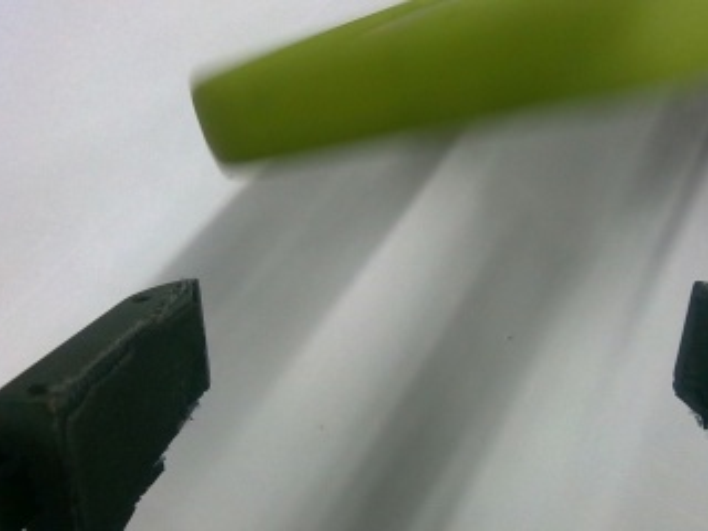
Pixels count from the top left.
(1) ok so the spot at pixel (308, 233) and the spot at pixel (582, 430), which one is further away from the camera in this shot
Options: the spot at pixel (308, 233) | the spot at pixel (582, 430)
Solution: the spot at pixel (308, 233)
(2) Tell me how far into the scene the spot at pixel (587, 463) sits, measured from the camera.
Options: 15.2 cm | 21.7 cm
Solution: 15.2 cm
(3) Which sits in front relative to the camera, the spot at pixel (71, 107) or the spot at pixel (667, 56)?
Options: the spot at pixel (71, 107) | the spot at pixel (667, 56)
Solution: the spot at pixel (667, 56)
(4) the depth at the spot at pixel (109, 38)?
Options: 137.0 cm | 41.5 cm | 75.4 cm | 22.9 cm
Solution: 22.9 cm
